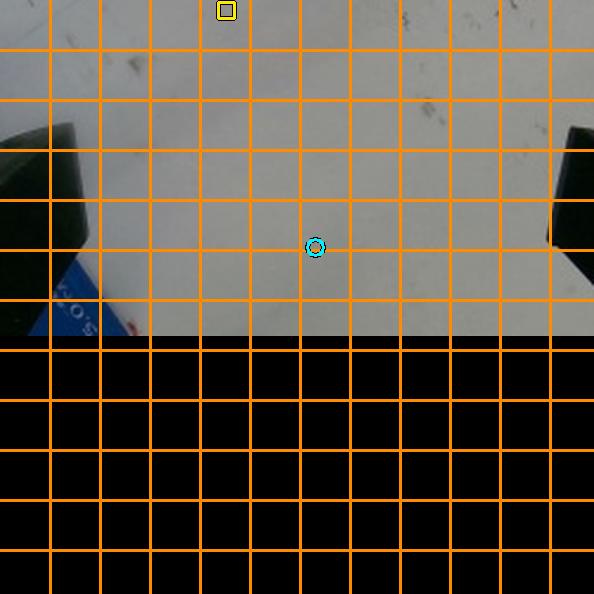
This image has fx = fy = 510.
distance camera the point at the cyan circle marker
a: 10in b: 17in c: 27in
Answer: a
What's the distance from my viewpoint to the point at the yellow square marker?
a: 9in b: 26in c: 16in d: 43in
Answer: a
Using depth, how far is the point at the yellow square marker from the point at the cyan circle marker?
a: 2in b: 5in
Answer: b
